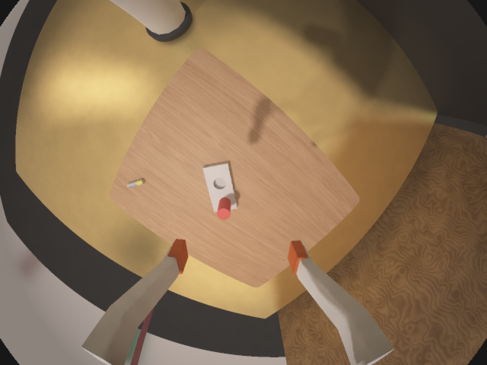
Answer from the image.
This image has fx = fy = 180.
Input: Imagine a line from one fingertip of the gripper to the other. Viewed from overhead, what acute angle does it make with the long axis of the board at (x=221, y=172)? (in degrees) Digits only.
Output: 79
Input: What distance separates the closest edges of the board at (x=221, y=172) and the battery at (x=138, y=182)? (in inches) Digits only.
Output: 5.4
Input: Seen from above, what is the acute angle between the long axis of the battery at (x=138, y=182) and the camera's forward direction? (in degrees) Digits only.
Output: 82
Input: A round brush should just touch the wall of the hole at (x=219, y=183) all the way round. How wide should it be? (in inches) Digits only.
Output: 1.0
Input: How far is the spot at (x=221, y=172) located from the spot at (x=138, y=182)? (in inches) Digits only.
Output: 7.0
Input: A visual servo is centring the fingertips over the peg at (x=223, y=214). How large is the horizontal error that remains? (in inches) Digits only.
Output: 2.6
